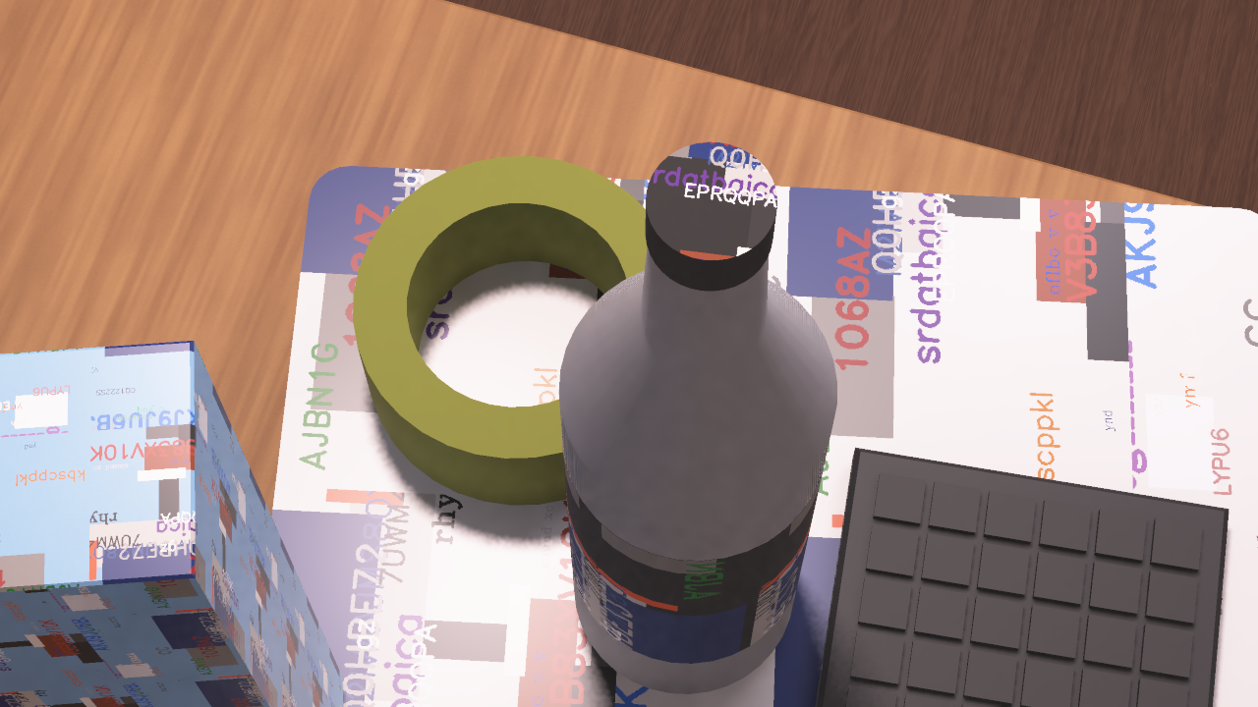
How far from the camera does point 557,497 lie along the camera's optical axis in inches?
32.37

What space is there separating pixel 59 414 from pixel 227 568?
2.33 inches

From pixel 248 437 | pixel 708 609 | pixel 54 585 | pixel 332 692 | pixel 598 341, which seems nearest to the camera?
pixel 54 585

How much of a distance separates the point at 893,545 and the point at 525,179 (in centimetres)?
17.9

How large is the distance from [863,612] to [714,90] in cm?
21.5

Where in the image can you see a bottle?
[695, 435]

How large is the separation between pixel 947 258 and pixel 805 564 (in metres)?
0.129

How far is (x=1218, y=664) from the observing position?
80.3 cm

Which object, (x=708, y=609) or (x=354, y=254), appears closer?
(x=708, y=609)

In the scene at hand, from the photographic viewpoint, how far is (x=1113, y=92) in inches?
77.03

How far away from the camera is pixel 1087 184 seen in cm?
87.4

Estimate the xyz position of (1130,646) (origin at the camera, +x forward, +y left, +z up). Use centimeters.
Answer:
(78.8, -16.8, -9.8)

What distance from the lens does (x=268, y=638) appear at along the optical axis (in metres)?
0.619

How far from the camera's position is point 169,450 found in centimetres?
51.8

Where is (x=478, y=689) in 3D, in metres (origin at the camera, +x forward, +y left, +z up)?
(0.800, 0.051, -0.114)

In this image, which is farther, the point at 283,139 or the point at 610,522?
the point at 283,139

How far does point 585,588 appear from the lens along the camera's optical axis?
75.0 centimetres

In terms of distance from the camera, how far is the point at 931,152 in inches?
34.60
